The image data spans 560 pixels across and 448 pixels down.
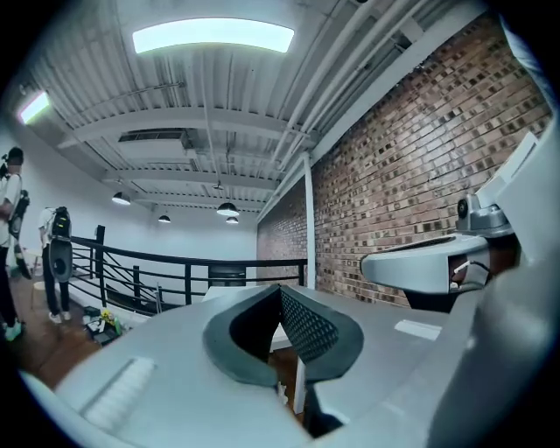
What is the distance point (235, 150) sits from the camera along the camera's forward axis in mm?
2326

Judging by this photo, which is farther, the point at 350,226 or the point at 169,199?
the point at 169,199

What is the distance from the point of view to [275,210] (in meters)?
3.944

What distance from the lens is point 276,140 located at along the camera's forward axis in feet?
7.232

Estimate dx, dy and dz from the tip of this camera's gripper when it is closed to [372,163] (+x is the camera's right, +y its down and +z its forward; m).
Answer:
(0.801, -0.566, 0.853)

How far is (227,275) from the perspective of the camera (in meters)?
6.327

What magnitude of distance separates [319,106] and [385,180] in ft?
3.503

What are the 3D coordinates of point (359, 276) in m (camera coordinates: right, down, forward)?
(0.712, 0.490, 1.034)

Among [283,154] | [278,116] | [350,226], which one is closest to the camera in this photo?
[350,226]

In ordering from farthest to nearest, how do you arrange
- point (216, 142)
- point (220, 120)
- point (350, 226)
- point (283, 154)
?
point (283, 154) > point (216, 142) > point (220, 120) > point (350, 226)

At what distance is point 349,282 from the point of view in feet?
3.699

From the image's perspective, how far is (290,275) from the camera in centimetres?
251.5

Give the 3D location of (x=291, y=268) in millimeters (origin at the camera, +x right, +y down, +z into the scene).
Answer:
(234, 911, 2487)

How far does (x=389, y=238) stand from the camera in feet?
2.643

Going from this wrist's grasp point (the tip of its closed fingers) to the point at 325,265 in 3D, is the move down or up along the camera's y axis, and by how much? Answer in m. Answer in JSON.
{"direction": "down", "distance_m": 0.481}

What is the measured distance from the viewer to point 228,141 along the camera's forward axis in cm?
216.1

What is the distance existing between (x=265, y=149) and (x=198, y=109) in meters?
1.399

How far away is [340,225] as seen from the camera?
1.333m

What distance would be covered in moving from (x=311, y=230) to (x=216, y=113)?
2.060m

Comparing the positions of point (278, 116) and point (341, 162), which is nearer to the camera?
point (341, 162)

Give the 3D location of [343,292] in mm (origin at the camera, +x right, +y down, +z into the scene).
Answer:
(648, 726, 1176)

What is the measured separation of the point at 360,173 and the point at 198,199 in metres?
5.387

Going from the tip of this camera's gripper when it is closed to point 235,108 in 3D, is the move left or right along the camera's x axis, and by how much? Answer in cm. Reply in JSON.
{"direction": "left", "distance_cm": 64.5}

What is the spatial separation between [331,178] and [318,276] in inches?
49.90

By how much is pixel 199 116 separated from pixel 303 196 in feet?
6.515

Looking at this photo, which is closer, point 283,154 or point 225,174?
point 283,154

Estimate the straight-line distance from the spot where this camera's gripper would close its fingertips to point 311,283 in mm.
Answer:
1592
